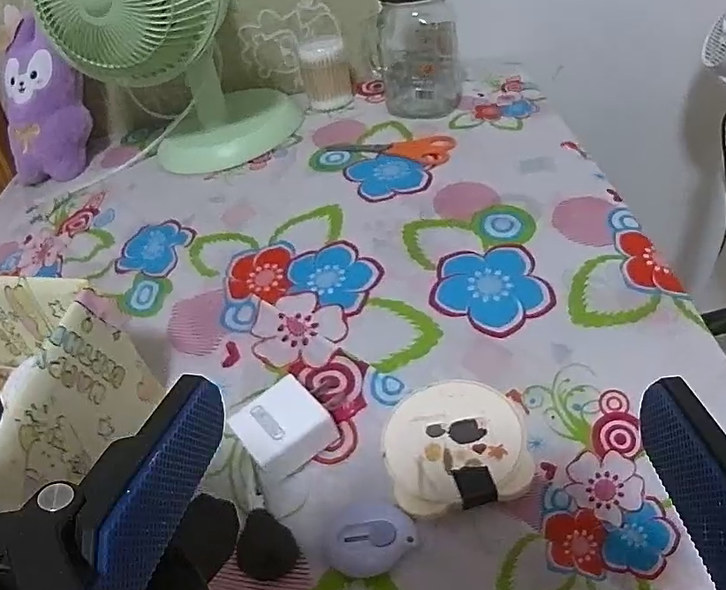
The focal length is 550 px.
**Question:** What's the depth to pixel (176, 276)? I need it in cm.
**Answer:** Looks like 42.1 centimeters.

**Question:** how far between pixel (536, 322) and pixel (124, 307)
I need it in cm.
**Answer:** Roughly 30.4 centimeters in a straight line.

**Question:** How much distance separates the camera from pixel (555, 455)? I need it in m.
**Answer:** The depth is 0.257 meters.

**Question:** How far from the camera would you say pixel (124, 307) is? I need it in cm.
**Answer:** About 40.1 centimeters from the camera.

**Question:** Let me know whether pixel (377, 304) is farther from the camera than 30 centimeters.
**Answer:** Yes.

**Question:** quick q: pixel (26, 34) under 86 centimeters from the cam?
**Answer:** Yes.

